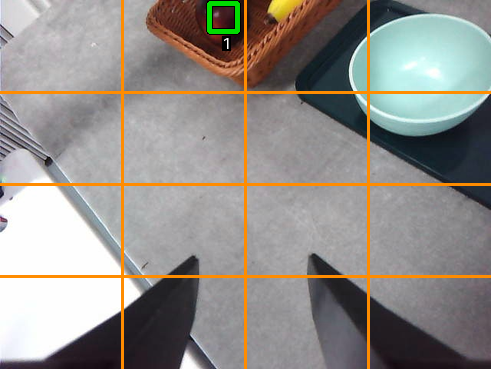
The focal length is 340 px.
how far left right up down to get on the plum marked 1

3.3 cm left; 10.7 cm up.

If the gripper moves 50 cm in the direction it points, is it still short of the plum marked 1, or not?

No.

